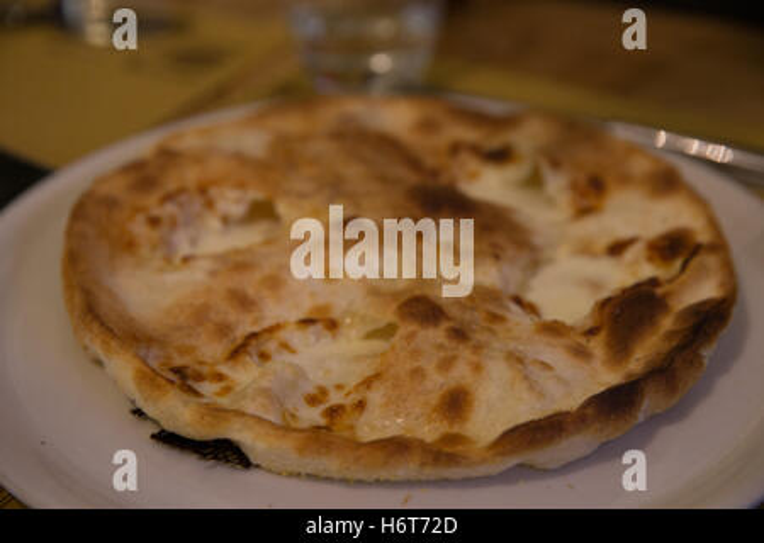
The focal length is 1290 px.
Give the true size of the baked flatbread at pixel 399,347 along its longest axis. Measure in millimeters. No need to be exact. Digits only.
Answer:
250
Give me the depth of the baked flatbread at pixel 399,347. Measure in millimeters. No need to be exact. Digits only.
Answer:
456
